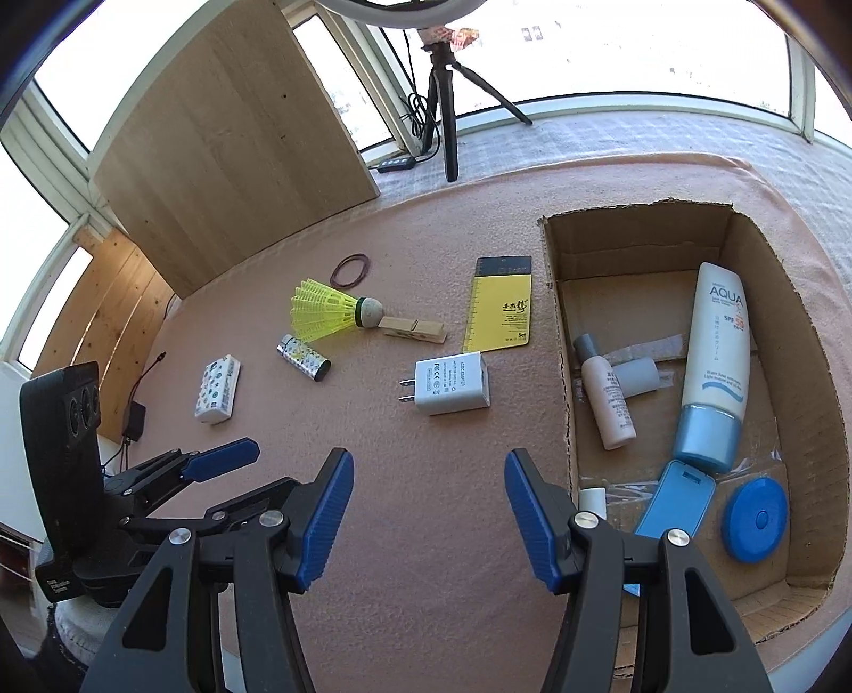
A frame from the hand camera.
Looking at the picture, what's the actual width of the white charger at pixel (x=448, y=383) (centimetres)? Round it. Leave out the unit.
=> 5
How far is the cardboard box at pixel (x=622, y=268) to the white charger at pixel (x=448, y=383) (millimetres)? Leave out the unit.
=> 161
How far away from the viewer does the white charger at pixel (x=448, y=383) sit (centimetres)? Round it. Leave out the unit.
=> 21
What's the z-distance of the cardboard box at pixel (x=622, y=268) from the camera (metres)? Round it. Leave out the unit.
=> 0.21
